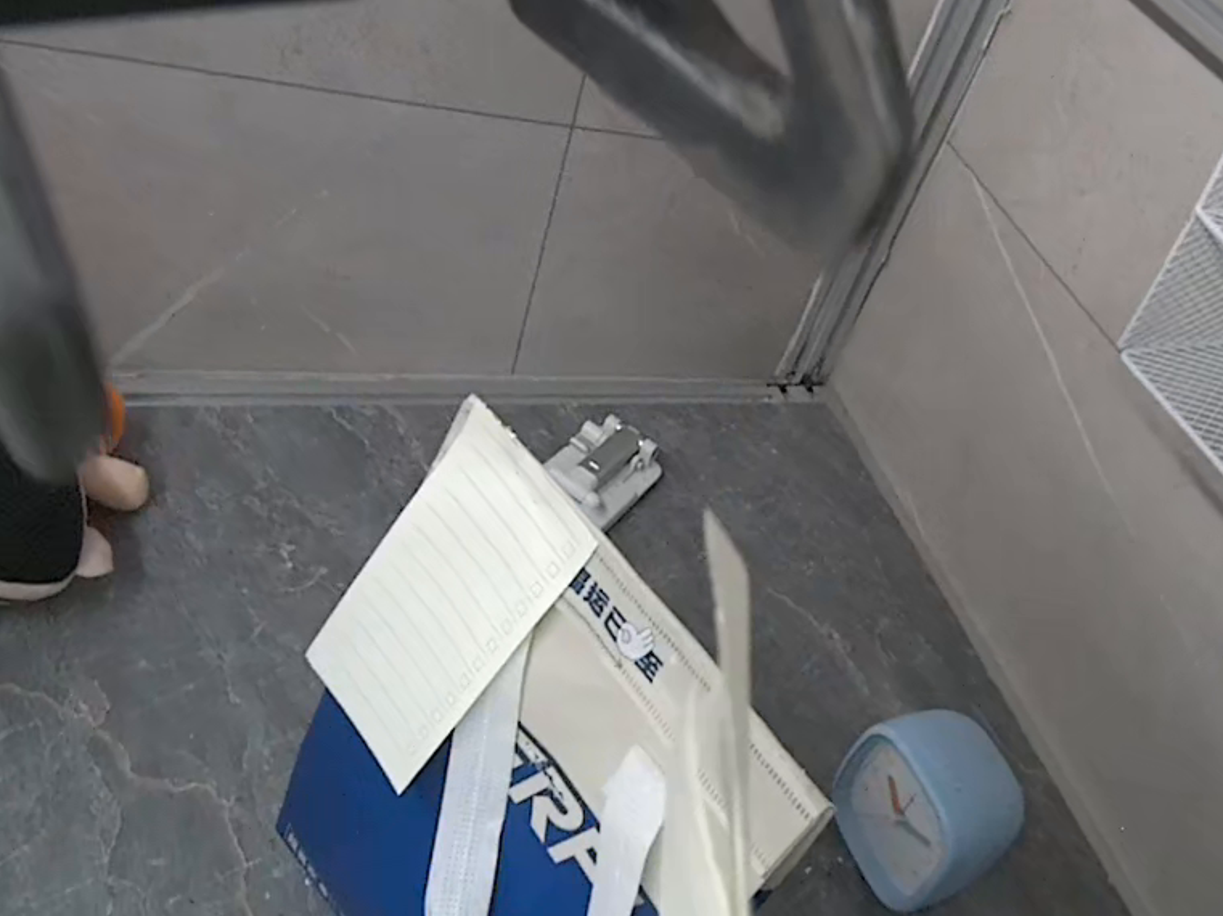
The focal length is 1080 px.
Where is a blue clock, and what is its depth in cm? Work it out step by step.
Location: (921, 794)
Endpoints: (850, 848), (1001, 759)
Span in the image = sqrt((1001 - 850)^2 + (848 - 759)^2) = 175 px
Real span ≈ 10.4 cm
Distance from the camera = focal length * real span / span in the image = 1080 * 10.4 / 175 = 64.2 cm
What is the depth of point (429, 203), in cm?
77.8
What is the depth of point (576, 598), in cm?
39.1
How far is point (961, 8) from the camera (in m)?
0.817
